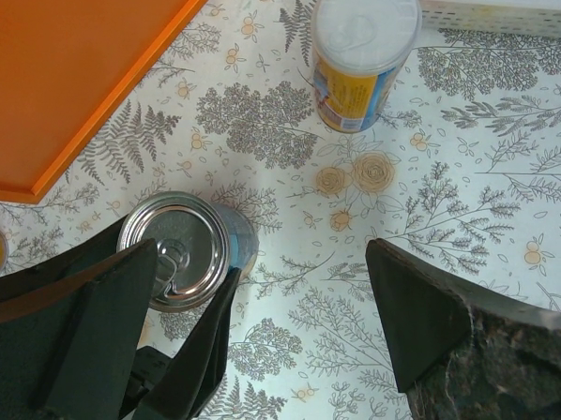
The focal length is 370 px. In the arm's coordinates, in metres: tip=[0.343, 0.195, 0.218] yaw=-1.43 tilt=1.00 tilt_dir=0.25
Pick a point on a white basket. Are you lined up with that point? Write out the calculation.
White basket: at (455, 7)
Going straight down, the gripper lands at: (301, 244)
Error right in the image ≈ 0.126 m
Error up in the image ≈ 0.181 m
Image right, in the arm's axes = (cos(yaw), sin(yaw)) = (cos(-1.43), sin(-1.43)) = (0.140, -0.990)
Image up, in the arm's axes = (-sin(yaw), cos(yaw)) = (0.990, 0.140)
Move = error right × image right + error up × image up = 0.126 × (0.140, -0.990) + 0.181 × (0.990, 0.140) = (0.197, -0.099) m
Target = tip + move = (0.343, 0.195) + (0.197, -0.099) = (0.540, 0.096) m
Length of the move = √(0.197² + (-0.099)²) = 0.220 m
Lined up (within 0.02 m)? 0.220 ≥ 0.02, so no
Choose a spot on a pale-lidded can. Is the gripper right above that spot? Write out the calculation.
Pale-lidded can: at (205, 239)
Going straight down, the gripper lands at: (301, 244)
Error right in the image ≈ -0.057 m
Error up in the image ≈ 0.004 m
Image right, in the arm's axes = (cos(yaw), sin(yaw)) = (cos(-1.43), sin(-1.43)) = (0.140, -0.990)
Image up, in the arm's axes = (-sin(yaw), cos(yaw)) = (0.990, 0.140)
Move = error right × image right + error up × image up = -0.057 × (0.140, -0.990) + 0.004 × (0.990, 0.140) = (-0.004, 0.057) m
Target = tip + move = (0.343, 0.195) + (-0.004, 0.057) = (0.339, 0.252) m
Length of the move = √((-0.004)² + 0.057²) = 0.057 m
Lined up (within 0.02 m)? 0.057 ≥ 0.02, so no
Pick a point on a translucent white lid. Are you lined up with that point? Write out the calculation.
Translucent white lid: at (366, 26)
Going straight down, the gripper lands at: (301, 244)
Error right in the image ≈ 0.051 m
Error up in the image ≈ 0.130 m
Image right, in the arm's axes = (cos(yaw), sin(yaw)) = (cos(-1.43), sin(-1.43)) = (0.140, -0.990)
Image up, in the arm's axes = (-sin(yaw), cos(yaw)) = (0.990, 0.140)
Move = error right × image right + error up × image up = 0.051 × (0.140, -0.990) + 0.130 × (0.990, 0.140) = (0.136, -0.032) m
Target = tip + move = (0.343, 0.195) + (0.136, -0.032) = (0.479, 0.163) m
Length of the move = √(0.136² + (-0.032)²) = 0.140 m
Lined up (within 0.02 m)? 0.140 ≥ 0.02, so no
